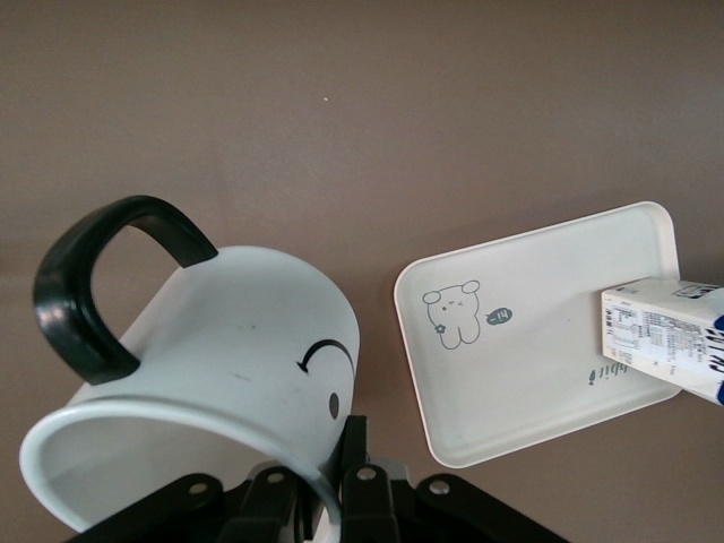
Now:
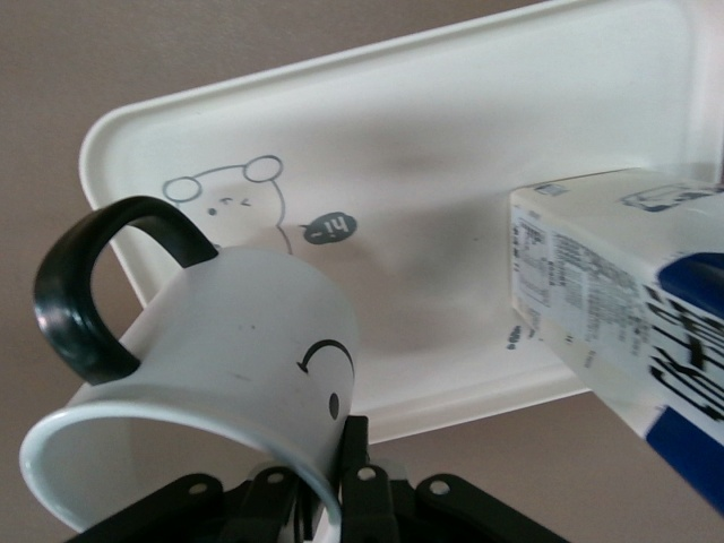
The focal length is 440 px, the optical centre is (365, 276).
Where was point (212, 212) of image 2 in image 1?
[444, 308]
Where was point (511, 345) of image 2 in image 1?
[591, 382]
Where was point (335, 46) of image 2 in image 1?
[505, 232]
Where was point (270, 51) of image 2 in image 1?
[478, 234]
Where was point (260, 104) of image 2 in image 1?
[472, 256]
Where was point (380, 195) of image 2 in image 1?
[523, 298]
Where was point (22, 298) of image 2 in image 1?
hidden
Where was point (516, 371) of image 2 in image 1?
[595, 400]
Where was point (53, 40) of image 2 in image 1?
[387, 231]
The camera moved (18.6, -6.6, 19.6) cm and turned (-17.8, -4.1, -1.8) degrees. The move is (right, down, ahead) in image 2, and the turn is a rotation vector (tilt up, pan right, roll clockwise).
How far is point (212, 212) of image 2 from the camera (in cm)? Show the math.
Same point in image 1: (444, 308)
Lens distortion: small
Without the rotation = (444, 308) rotated by (17.8, 4.1, 1.8) degrees = (481, 172)
Shift in x = 481 - 212 = 269 px
Pixels from centre = 481 - 365 = 116 px
Depth = (focal length × move right - pixels from centre × move ahead) / shift = (440 × 18.6 - 116 × 19.6) / 269 = (8184 - 2273.6) / 269 = 5910.4 / 269 = 22.0 cm
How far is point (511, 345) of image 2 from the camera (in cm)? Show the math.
Same point in image 1: (591, 382)
Lens distortion: small
Without the rotation = (591, 382) rotated by (17.8, 4.1, 1.8) degrees = (624, 252)
Shift in x = 624 - 511 = 113 px
Pixels from centre = 624 - 365 = 259 px
Depth = (focal length × move right - pixels from centre × move ahead) / shift = (440 × 18.6 - 259 × 19.6) / 113 = (8184 - 5076.4) / 113 = 3107.6 / 113 = 27.5 cm
